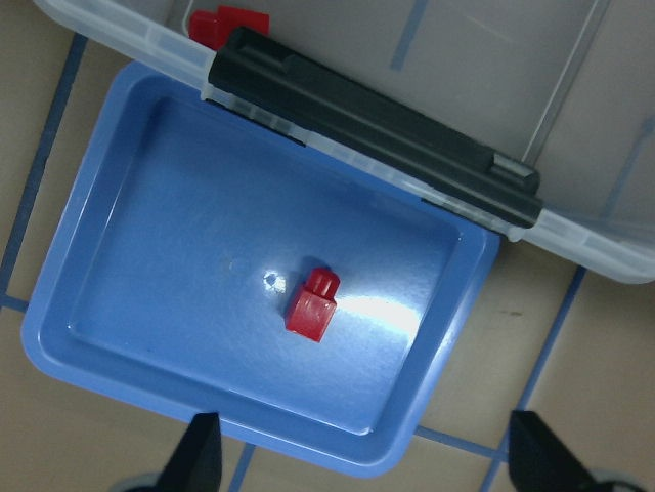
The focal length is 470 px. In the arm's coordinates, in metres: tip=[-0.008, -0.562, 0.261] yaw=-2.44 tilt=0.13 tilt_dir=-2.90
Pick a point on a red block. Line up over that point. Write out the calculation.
Red block: at (313, 304)
Going straight down, the gripper lands at: (311, 268)
Gap right in the image ≈ 0.000 m
Gap up in the image ≈ -0.026 m
Image right, in the arm's axes = (cos(yaw), sin(yaw)) = (cos(-2.44), sin(-2.44)) = (-0.764, -0.645)
Image up, in the arm's axes = (-sin(yaw), cos(yaw)) = (0.645, -0.764)
Move = gap right × image right + gap up × image up = 0.000 × (-0.764, -0.645) + (-0.026) × (0.645, -0.764) = (-0.017, 0.020) m
New position = tip + move = (-0.008, -0.562) + (-0.017, 0.020) = (-0.025, -0.542) m
Distance to move = √((-0.017)² + 0.020²) = 0.026 m
Lined up already (within 0.02 m)? 0.026 ≥ 0.02, so no
